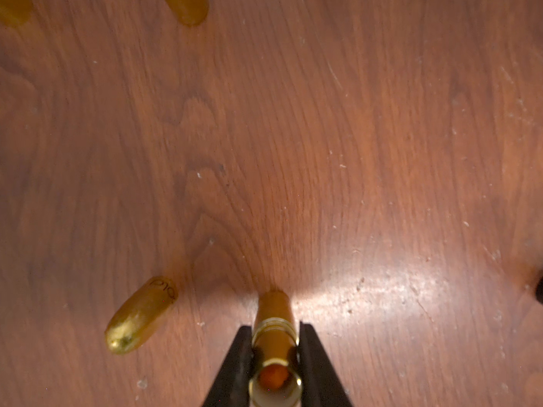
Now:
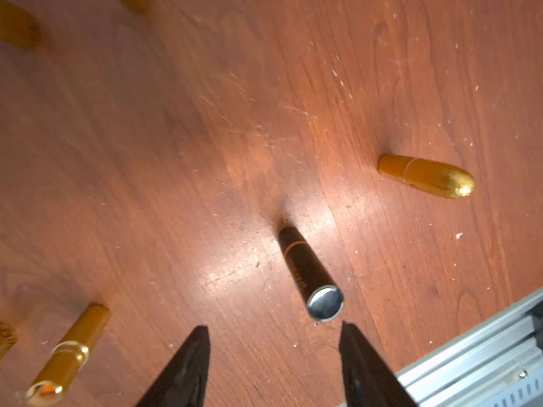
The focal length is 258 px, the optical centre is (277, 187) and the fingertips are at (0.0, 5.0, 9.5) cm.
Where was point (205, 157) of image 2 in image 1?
[480, 146]
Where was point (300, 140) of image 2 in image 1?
out of view
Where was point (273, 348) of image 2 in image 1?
out of view
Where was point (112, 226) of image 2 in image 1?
[340, 195]
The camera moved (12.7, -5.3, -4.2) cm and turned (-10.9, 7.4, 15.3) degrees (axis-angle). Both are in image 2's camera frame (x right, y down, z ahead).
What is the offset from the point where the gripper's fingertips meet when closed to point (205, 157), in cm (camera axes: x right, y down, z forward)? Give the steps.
Match in image 1: (480, 146)
Lens distortion: small
Corrected for the turn = (480, 146) rotated by (10.9, -7.4, -15.3) degrees = (419, 52)
Parallax in x = 419 − 205 = 214 px
Pixels from centre = 419 − 277 = 142 px
Depth = (focal length × move right − pixels from centre × move ahead) ÷ parallax = (258 × 12.7 − 142 × (-4.2)) ÷ 214 = (3276.6 − (-596.4)) ÷ 214 = 3873 ÷ 214 = 18.1 cm
Right of the camera ≈ -5.1 cm
Down from the camera ≈ -1.9 cm
From the fingertips = (right, down, depth) − fingertips = (-5.1, -1.9, 18.1) − (0.0, 5.0, 9.5) = (-5.1, -6.9, 8.6) cm
Between the fingers? no
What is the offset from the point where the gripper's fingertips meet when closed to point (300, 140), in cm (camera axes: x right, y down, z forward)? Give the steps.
Match in image 1: out of view, so can't triangulate
Estimated depth ≈ 19.0 cm
Right of the camera ≈ 1.7 cm
Down from the camera ≈ -3.2 cm
From the fingertips = (right, down, depth) − fingertips = (1.7, -3.2, 19.0) − (0.0, 5.0, 9.5) = (1.7, -8.2, 9.5) cm
Between the fingers? no
